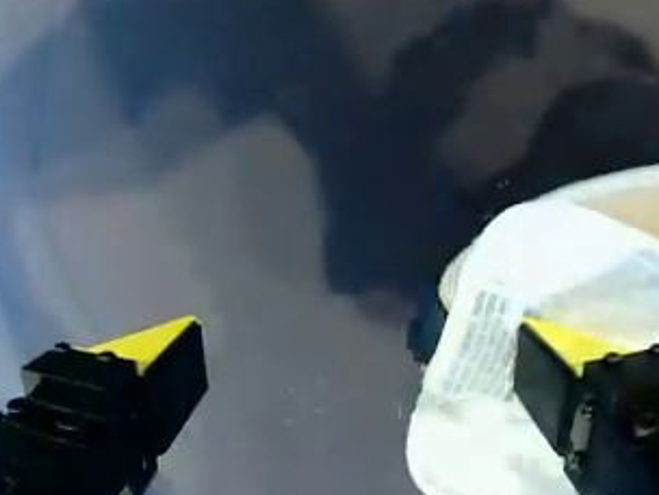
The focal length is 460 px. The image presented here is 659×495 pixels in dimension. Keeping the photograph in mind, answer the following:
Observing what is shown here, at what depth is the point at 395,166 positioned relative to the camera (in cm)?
16.5

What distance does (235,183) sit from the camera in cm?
19.3

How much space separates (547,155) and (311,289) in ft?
0.357

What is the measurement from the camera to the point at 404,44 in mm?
150

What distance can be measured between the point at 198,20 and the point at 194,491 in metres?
0.298

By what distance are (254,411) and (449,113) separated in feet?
0.578

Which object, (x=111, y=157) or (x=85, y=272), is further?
(x=85, y=272)

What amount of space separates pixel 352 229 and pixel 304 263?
2.7cm

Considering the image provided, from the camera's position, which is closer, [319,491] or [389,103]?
[389,103]

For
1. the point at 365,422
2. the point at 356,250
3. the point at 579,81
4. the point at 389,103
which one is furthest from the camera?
the point at 365,422

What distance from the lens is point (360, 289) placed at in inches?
7.32

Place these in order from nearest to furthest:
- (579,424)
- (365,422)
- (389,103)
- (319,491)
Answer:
(579,424) < (389,103) < (365,422) < (319,491)

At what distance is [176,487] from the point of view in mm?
294

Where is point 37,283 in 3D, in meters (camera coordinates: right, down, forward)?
(-0.211, 0.037, 0.287)

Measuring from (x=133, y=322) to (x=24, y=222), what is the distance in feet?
0.388

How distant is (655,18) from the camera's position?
113 mm

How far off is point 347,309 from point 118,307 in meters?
0.145

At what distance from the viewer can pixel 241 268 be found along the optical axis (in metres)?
0.205

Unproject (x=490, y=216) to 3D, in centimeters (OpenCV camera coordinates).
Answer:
(5.8, -1.0, 15.8)

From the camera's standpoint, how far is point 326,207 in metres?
0.180

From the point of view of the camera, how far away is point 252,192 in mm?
191

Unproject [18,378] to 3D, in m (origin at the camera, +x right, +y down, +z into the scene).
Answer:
(-0.299, 0.144, 0.360)

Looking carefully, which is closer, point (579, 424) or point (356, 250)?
point (579, 424)
